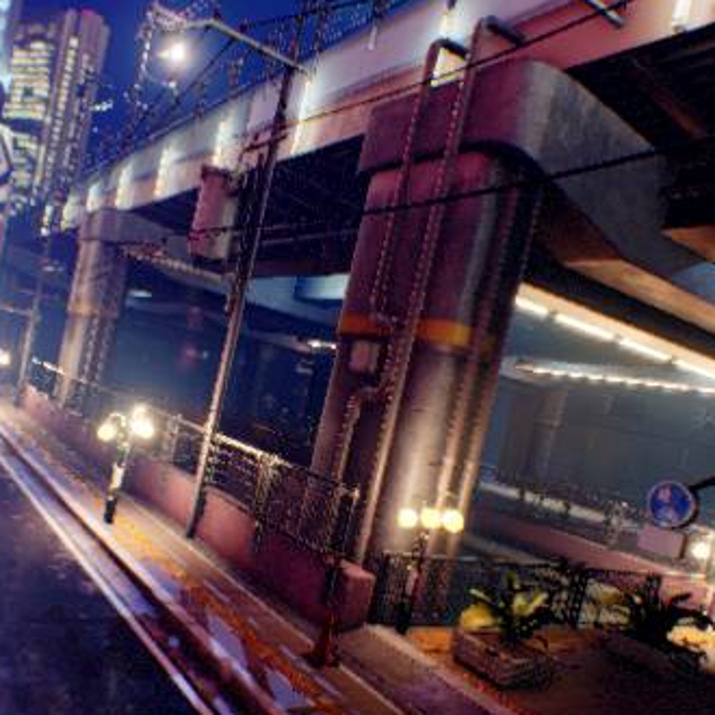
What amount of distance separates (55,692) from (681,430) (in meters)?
52.2

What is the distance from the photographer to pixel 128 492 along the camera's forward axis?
16.7 m

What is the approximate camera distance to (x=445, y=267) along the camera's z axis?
39.2 feet

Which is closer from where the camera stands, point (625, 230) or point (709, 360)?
point (625, 230)

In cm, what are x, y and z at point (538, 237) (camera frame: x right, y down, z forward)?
(333, -218, 1379)

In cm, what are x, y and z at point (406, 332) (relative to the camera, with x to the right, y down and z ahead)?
(77, -37, 1190)

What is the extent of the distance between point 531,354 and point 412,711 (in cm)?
3046

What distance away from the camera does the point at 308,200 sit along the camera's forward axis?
22550mm

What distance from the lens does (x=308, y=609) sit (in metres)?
10.4

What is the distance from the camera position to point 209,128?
2367 cm

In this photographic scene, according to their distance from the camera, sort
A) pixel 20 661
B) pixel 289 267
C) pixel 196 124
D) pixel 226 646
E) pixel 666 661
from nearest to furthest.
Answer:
pixel 20 661, pixel 226 646, pixel 666 661, pixel 196 124, pixel 289 267

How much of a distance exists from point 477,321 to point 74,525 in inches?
345

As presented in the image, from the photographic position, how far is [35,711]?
629 cm

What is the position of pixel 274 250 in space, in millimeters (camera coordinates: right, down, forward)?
(-3159, -3819, 25742)

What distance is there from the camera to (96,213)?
3036 centimetres

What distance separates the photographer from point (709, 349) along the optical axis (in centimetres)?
1806

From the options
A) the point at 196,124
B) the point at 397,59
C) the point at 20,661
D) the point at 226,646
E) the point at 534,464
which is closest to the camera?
the point at 20,661

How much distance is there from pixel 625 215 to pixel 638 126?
1686 millimetres

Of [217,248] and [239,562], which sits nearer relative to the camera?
[239,562]

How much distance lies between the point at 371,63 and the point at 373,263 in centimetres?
559

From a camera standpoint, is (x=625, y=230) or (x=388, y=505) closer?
(x=388, y=505)

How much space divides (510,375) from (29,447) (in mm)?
31198

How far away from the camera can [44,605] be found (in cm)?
895
